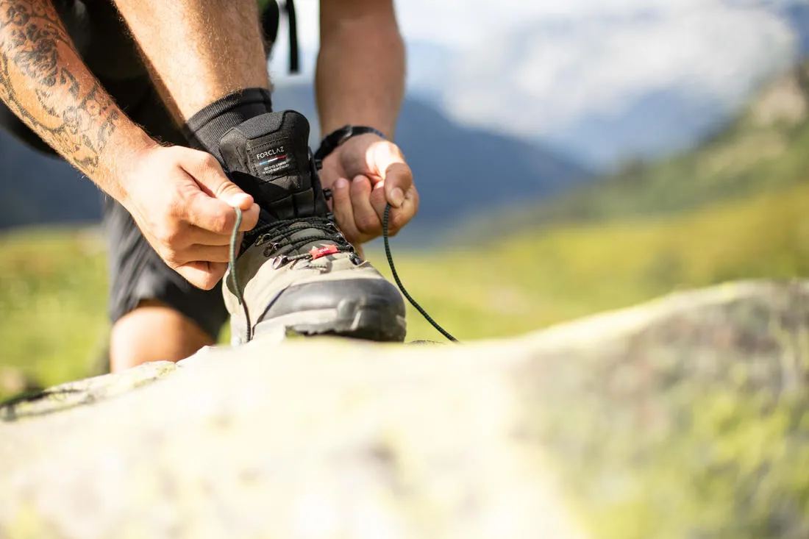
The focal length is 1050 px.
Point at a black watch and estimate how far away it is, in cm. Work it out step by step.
Location: (342, 138)
Opposite edges: (315, 152), (379, 129)
Apparent size = √((379 - 315)² + (152 - 129)²) = 68 px
Actual size ≈ 6.7 cm
Distance = focal length × actual size / apparent size = 1050 × 6.7 / 68 = 103.5 cm
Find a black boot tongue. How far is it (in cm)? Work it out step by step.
Location: (273, 163)
Opposite edges: (248, 120), (304, 216)
Apparent size = √((304 - 248)² + (216 - 120)²) = 111 px
Actual size ≈ 9.2 cm
Distance = focal length × actual size / apparent size = 1050 × 9.2 / 111 = 87.0 cm
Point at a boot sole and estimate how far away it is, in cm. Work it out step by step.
Location: (341, 322)
Opposite edges: (256, 325), (404, 322)
Apparent size = √((404 - 256)² + (325 - 322)²) = 148 px
Actual size ≈ 10.9 cm
Distance = focal length × actual size / apparent size = 1050 × 10.9 / 148 = 77.3 cm
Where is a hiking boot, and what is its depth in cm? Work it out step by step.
Location: (297, 245)
Opposite edges: (247, 120), (334, 334)
Apparent size = √((334 - 247)² + (334 - 120)²) = 231 px
Actual size ≈ 18.5 cm
Distance = focal length × actual size / apparent size = 1050 × 18.5 / 231 = 84.1 cm
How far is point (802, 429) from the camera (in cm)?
60.5
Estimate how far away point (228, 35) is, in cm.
89.1
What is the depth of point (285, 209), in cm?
87.4
